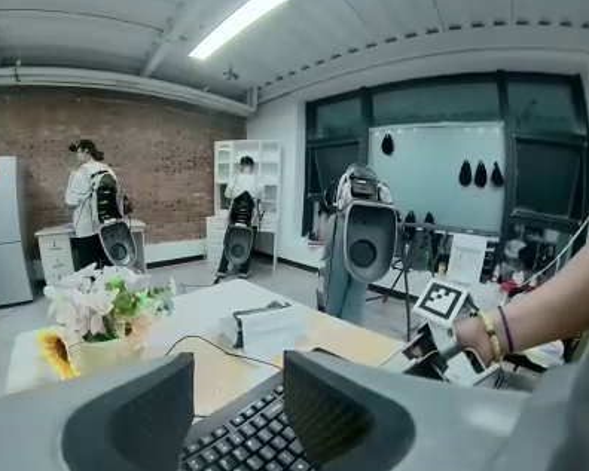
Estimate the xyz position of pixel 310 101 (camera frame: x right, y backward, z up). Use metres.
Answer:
(0.323, -3.428, 2.162)

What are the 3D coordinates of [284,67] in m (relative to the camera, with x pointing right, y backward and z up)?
(-0.036, -2.828, 2.391)

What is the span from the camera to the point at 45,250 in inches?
55.07

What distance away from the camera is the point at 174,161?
9.670 feet

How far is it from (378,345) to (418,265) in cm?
234.2

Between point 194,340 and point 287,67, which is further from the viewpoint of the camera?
point 287,67

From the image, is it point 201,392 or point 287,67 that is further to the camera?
point 287,67

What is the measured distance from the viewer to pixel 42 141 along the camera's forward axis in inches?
58.66

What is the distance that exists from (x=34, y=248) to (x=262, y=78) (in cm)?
397.4

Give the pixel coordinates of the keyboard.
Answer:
(247, 470)

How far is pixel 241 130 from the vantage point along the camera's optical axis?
3842 mm

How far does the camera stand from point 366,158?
9.991 ft

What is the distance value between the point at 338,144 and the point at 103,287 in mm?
3491

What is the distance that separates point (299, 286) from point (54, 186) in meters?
3.342

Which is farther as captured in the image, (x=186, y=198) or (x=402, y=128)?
(x=186, y=198)

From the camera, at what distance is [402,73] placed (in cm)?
243.8

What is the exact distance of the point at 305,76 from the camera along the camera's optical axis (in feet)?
9.608

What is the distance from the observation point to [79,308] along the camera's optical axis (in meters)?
0.236
